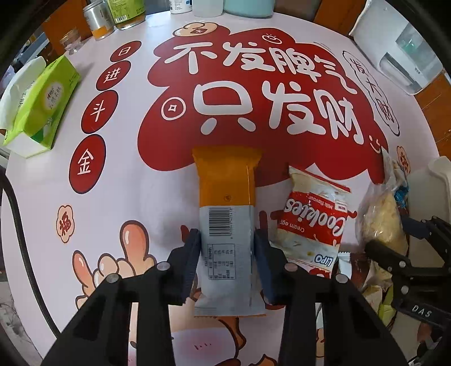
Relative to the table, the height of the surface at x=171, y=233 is 0 millimeters.
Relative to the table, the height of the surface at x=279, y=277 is 54 millimeters.
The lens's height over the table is 133 millimeters.
